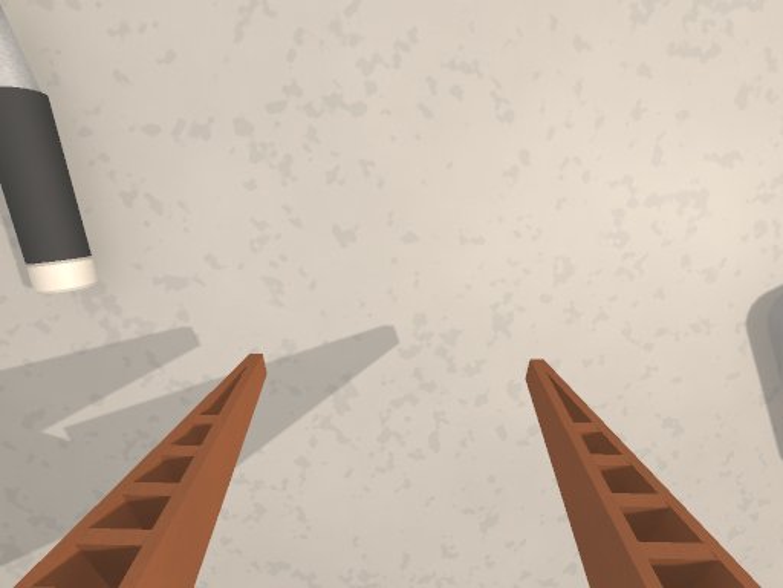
sideways offset point 346,359 vs gripper
Answer in metres. Count left as positive.
0.020
Please say if the marker is on the left or right of the tool.
left
Is point 40,80 located on the left relative to the gripper in this image? Yes or no?
yes
